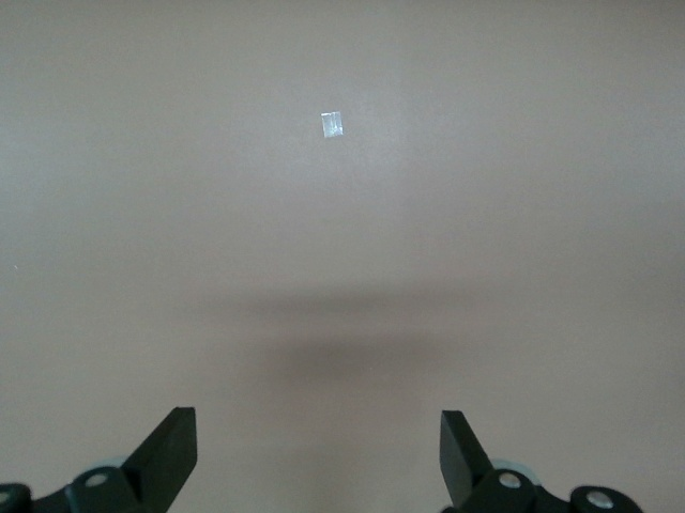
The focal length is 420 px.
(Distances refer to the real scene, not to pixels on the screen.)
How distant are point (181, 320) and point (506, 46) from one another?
0.554 m

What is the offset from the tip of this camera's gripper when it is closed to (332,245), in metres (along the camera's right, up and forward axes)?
(-0.008, 0.083, 0.388)

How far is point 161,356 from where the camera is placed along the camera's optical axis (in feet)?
1.914

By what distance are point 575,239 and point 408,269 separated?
223 mm

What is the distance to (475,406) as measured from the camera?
58.4 cm

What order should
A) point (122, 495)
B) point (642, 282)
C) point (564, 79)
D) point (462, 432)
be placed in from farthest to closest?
point (642, 282), point (564, 79), point (462, 432), point (122, 495)

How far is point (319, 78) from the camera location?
1.701 ft

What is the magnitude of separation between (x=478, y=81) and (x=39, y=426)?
0.781 m

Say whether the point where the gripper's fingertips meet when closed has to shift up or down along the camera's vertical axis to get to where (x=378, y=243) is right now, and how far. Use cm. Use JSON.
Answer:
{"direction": "up", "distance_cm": 8.6}

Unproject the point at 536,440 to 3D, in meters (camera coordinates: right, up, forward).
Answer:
(0.273, -0.258, 0.589)

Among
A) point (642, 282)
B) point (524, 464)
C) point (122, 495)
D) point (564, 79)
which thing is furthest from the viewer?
point (524, 464)

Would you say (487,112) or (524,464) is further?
(524,464)

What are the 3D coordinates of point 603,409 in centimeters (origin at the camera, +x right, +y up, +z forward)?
(36.3, -21.0, 58.0)

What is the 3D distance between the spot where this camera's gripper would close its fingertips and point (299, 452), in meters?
0.492

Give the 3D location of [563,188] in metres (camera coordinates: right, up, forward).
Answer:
(0.281, 0.094, 0.533)

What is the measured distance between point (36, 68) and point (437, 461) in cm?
75.4

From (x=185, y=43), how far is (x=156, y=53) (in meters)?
0.039

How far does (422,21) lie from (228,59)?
0.244 metres

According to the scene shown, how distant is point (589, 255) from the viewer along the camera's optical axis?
54.6 cm

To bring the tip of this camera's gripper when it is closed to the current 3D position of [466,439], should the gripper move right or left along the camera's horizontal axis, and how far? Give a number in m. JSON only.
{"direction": "right", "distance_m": 0.047}

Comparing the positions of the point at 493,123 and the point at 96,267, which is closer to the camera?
the point at 493,123

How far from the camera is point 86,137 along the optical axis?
53.7cm

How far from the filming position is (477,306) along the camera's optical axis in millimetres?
561

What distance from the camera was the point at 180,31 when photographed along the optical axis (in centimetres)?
51.3

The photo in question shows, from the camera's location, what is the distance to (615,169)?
0.527 metres

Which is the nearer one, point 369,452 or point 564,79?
point 564,79

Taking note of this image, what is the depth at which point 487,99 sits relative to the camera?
0.518 metres
